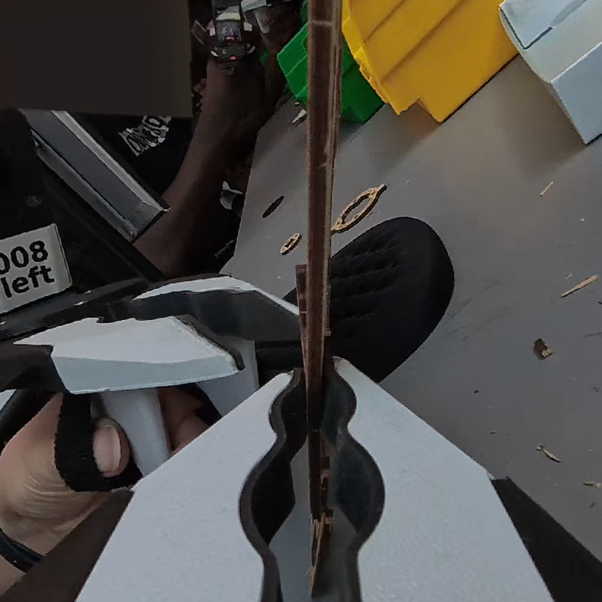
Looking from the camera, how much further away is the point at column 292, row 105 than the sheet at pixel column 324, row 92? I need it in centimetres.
Roughly 119.5 centimeters farther from the camera.
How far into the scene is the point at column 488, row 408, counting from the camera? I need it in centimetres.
It's about 20.0 centimeters away.
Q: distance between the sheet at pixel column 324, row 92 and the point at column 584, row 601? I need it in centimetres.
Roughly 7.5 centimeters.
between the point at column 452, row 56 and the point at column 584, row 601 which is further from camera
The point at column 452, row 56, by depth.
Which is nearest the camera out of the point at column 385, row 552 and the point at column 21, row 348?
The point at column 385, row 552 is in front.
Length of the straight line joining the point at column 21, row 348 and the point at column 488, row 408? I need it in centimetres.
Estimated: 15.5 centimeters.
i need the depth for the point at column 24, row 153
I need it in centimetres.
26.0 centimeters from the camera.
